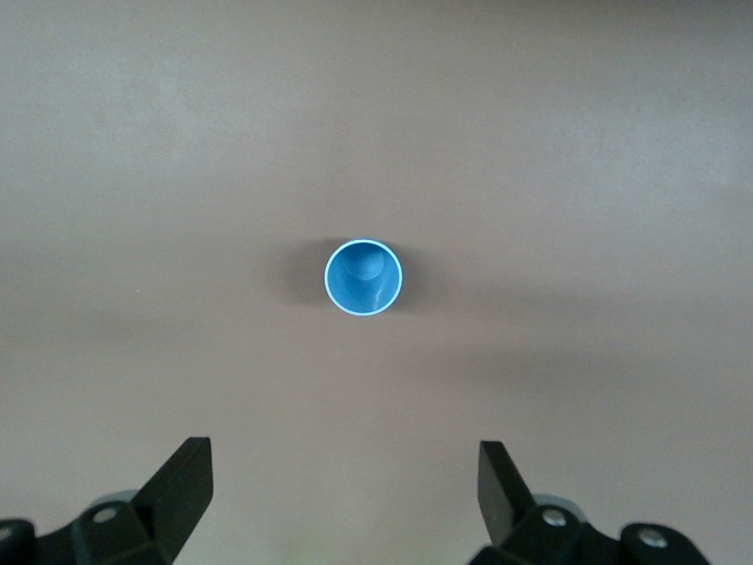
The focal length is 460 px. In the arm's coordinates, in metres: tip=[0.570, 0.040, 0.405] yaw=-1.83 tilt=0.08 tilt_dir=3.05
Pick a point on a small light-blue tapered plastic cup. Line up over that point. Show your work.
Small light-blue tapered plastic cup: pixel (361, 271)
Spot straight below the gripper: (362, 270)
Offset right in the image ≈ -0.002 m
Offset up in the image ≈ -0.001 m
Image right, in the arm's axes = (cos(yaw), sin(yaw)) = (cos(-1.83), sin(-1.83)) = (-0.256, -0.967)
Image up, in the arm's axes = (-sin(yaw), cos(yaw)) = (0.967, -0.256)
Move = offset right × image right + offset up × image up = -0.002 × (-0.256, -0.967) + (-0.001) × (0.967, -0.256) = (0.000, 0.002) m
Target = tip + move = (0.570, 0.040) + (0.000, 0.002) = (0.570, 0.042) m
Distance to move = √(0.000² + 0.002²) = 0.002 m
Lined up before moving (within 0.02 m)? 0.002 < 0.02, so yes
